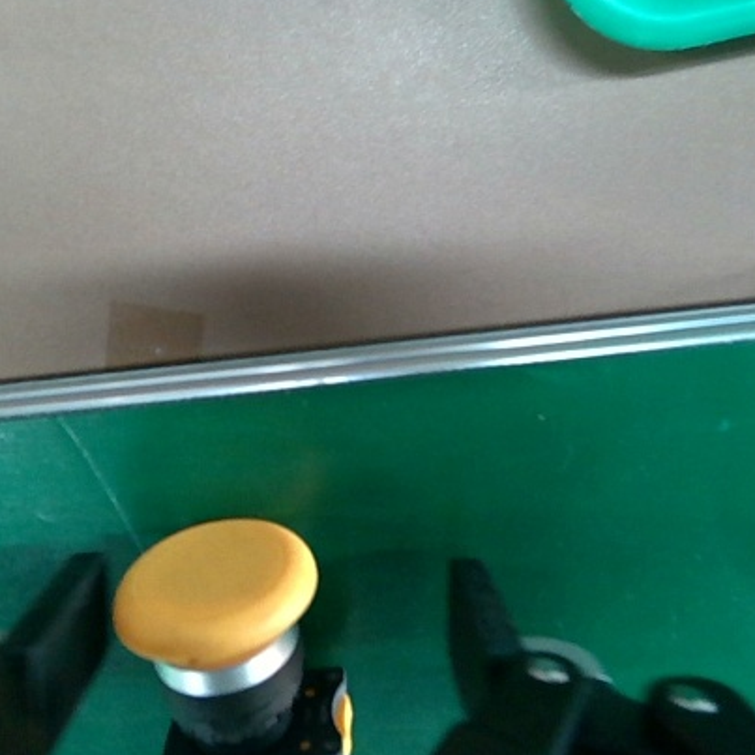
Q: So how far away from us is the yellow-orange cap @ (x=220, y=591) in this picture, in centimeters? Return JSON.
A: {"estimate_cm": 13}
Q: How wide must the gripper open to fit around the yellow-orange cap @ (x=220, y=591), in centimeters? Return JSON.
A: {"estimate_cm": 4}
